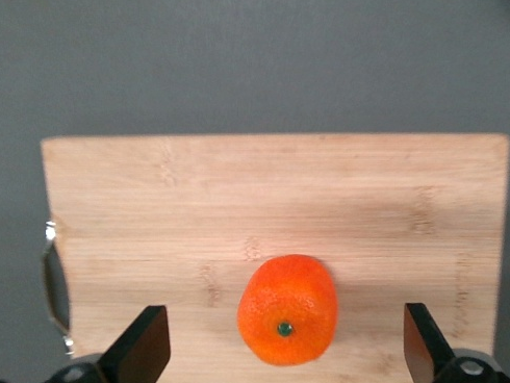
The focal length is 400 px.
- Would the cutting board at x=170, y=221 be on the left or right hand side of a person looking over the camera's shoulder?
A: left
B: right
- A
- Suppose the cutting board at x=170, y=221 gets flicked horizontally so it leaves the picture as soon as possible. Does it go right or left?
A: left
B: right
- A
